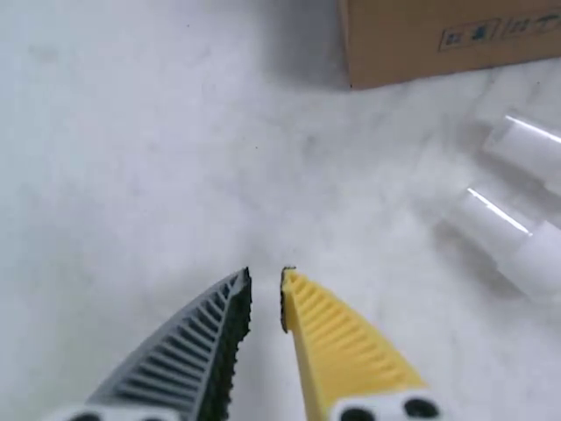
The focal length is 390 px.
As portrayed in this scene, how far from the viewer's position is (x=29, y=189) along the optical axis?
0.791 feet

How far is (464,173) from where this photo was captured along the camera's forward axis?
0.186 m

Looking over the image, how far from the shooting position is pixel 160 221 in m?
0.214

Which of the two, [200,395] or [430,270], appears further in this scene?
[430,270]

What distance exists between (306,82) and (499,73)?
96mm

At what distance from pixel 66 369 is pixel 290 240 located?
0.434 ft

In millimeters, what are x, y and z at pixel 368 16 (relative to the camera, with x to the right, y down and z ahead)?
(34, -78, 158)

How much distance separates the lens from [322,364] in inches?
3.42

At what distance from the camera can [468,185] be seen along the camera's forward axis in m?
0.184

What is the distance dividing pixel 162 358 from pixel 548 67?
212 millimetres

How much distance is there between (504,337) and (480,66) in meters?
0.127

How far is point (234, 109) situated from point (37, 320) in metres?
0.157

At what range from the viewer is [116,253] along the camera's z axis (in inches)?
8.45

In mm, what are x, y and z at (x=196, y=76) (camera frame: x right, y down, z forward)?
(-51, -80, 236)

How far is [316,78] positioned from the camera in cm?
21.8

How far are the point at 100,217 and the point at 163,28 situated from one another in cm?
12.6

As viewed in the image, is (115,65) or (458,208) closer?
(458,208)

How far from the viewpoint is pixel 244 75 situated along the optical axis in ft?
0.750

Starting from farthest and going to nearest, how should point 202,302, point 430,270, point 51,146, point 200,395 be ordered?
1. point 51,146
2. point 430,270
3. point 202,302
4. point 200,395

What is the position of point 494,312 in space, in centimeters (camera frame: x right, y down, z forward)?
(9.0, 4.3, 16.8)

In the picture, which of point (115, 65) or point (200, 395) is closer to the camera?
point (200, 395)

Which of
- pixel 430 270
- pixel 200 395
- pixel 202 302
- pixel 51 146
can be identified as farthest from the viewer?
pixel 51 146

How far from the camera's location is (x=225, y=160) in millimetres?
216
